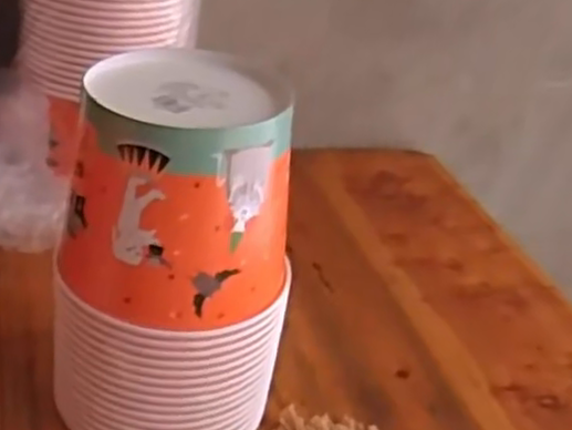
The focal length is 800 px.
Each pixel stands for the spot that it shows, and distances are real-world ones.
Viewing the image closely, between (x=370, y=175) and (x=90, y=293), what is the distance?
1.762 ft

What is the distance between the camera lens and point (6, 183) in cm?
77.4

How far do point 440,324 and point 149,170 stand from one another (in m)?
0.382

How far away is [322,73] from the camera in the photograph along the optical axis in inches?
37.93

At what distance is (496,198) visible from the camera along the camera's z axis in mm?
1161

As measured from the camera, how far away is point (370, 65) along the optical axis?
970mm

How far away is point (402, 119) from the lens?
3.365ft

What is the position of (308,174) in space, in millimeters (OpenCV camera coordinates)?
(22, -47, 951)

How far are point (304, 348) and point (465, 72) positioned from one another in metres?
0.494

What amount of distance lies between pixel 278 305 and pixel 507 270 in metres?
0.345

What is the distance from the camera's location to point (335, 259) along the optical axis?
0.815 meters

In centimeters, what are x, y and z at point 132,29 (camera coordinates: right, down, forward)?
(-13.8, -16.5, 69.8)

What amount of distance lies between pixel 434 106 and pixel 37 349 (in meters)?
0.614

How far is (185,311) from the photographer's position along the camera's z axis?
1.603 feet

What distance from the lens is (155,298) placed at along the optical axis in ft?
1.586

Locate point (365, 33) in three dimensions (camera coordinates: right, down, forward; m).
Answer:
(0.087, -0.210, 0.951)

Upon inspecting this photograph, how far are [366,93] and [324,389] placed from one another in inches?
17.72

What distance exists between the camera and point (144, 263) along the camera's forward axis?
0.475 metres
